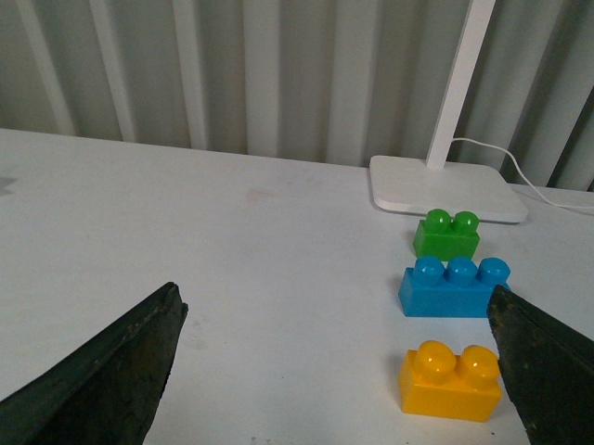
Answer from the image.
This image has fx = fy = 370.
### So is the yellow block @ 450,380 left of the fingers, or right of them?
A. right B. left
A

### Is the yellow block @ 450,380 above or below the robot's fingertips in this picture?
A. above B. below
B

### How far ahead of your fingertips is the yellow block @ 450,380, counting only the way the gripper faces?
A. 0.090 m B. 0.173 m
A

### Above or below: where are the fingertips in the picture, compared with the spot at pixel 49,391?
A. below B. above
B

